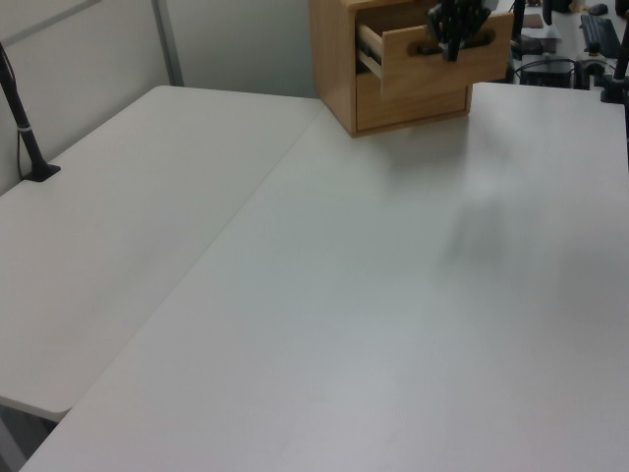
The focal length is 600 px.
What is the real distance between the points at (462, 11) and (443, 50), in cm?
7.7
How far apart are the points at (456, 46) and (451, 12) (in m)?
0.07
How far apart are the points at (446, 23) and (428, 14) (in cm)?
5.3
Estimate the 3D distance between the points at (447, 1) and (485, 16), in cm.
9.2
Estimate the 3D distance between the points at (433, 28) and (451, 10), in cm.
4.2
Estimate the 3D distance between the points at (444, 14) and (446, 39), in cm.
5.0
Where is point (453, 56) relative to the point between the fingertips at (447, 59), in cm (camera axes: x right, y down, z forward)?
0.9, -0.3, -1.0
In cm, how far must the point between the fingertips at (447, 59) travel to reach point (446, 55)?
1.7
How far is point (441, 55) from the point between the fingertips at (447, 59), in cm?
2.0
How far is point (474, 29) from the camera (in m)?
1.12
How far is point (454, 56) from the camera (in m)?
1.14
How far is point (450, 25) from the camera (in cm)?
109.4
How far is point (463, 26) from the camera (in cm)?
110.1
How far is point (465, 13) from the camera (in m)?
1.09
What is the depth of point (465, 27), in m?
1.10
